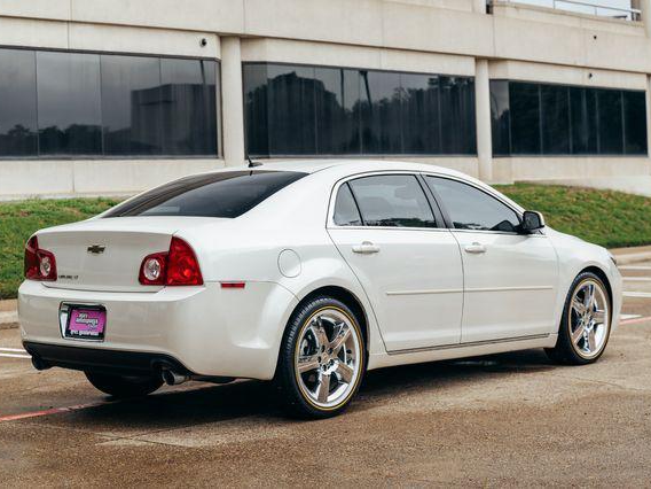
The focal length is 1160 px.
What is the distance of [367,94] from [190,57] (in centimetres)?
570

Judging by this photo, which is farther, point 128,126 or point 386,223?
point 128,126

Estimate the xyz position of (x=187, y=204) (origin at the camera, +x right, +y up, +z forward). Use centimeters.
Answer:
(-88, 25, 734)

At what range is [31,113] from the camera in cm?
2516

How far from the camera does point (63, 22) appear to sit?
25.4 meters

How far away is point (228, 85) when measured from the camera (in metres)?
28.3

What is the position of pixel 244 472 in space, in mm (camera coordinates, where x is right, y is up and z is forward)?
(-393, -1106, 5614)

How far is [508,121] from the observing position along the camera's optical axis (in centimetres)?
3584

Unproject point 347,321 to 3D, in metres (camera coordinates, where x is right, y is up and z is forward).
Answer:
(0.14, -0.48, 7.17)

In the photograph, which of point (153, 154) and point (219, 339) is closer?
point (219, 339)

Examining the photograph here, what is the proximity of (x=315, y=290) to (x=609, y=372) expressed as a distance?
2.76 metres

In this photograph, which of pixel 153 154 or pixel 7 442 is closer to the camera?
pixel 7 442

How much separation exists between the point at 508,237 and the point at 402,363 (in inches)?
58.2

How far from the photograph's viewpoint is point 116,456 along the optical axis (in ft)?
19.9

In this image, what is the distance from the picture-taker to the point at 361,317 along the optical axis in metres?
7.35

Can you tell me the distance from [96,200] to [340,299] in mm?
17517

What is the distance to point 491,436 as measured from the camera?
20.8 feet

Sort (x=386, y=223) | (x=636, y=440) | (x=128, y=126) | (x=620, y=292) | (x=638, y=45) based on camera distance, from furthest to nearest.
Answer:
(x=638, y=45)
(x=128, y=126)
(x=620, y=292)
(x=386, y=223)
(x=636, y=440)

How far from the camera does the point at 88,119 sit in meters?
26.0

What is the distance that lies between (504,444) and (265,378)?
1.44m

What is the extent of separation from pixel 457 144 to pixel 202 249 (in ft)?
92.1

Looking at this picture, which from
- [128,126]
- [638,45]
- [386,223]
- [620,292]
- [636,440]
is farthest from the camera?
[638,45]

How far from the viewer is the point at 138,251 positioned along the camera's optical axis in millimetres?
6700
